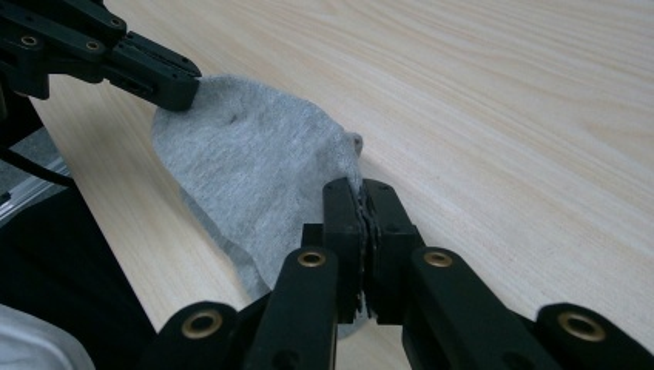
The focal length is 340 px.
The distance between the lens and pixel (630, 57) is 20.5 cm.
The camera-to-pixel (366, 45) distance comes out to 25.3 cm.
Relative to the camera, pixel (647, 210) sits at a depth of 15.8 cm.
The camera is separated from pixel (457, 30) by 24.5 cm.
